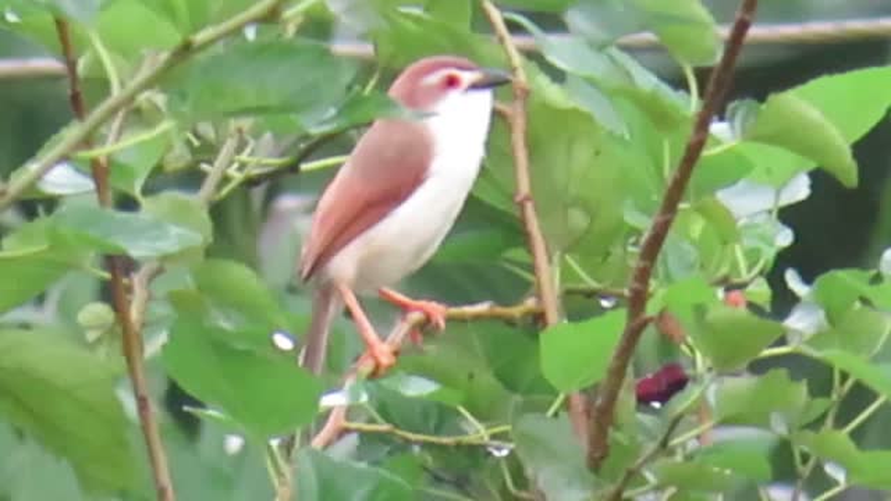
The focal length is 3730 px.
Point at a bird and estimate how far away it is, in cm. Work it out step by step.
Location: (396, 198)
Edges: (309, 370), (468, 59)
Size in the image = sqrt((468 - 309)**2 + (370 - 59)**2) = 349 px
Actual size ~ 13.5 cm
Distance = focal length * actual size / size in the image = 3730 * 13.5 / 349 = 144.3 cm
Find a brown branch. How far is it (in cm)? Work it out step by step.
Location: (397, 343)
Edges: (311, 443), (533, 298)
Size in the image = sqrt((533 - 311)**2 + (443 - 298)**2) = 265 px
Actual size ~ 8.1 cm
Distance = focal length * actual size / size in the image = 3730 * 8.1 / 265 = 114.0 cm
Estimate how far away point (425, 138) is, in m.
1.547
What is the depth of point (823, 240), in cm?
160.8
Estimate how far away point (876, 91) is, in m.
1.116
